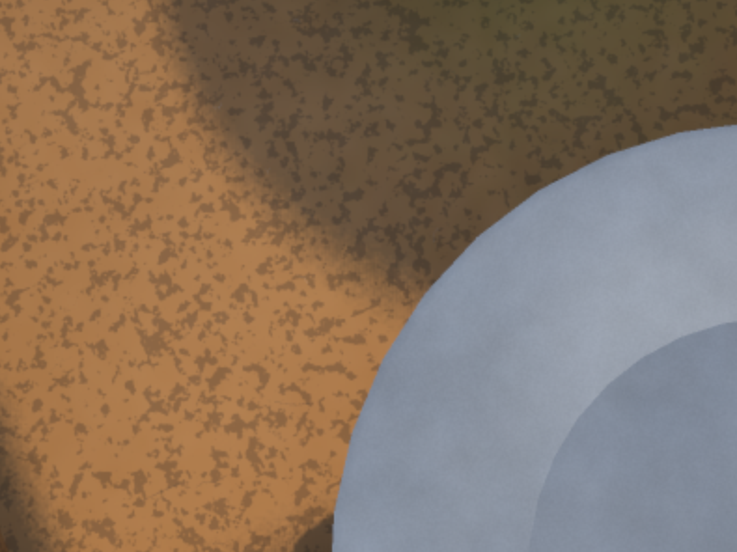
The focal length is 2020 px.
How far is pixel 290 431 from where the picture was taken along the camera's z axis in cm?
66.7

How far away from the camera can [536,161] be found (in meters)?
0.683

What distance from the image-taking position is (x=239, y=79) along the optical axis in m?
0.696

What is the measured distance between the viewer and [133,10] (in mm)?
704
